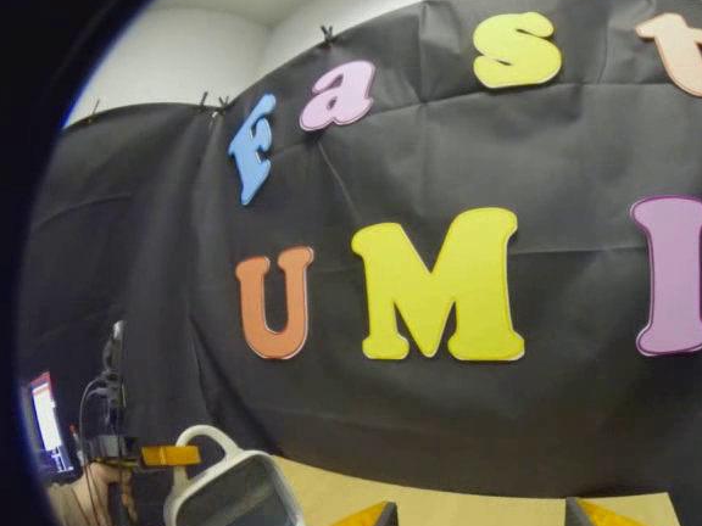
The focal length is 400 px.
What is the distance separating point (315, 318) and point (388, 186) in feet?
1.29

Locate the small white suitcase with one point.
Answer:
(233, 510)

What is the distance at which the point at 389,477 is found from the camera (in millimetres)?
852

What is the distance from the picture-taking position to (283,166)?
1.12 metres

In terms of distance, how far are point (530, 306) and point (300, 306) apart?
0.57m

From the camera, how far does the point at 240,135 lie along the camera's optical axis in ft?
4.07

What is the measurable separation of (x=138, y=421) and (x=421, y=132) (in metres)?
1.38

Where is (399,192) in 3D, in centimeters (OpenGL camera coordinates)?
(9.4, 17.1, -84.8)

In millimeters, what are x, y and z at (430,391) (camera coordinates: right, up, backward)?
(161, -299, -775)

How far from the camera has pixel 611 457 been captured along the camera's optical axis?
1.849ft

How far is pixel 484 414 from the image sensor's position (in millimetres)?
706

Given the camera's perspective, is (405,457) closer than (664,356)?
No

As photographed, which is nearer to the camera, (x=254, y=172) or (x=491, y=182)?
(x=491, y=182)

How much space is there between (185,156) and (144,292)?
1.906ft

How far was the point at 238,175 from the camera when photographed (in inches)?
49.19

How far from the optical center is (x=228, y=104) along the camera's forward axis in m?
1.35

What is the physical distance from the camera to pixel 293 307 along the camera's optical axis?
40.30 inches

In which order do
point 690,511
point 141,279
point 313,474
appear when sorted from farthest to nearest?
point 141,279 > point 313,474 > point 690,511

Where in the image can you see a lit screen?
(46, 427)
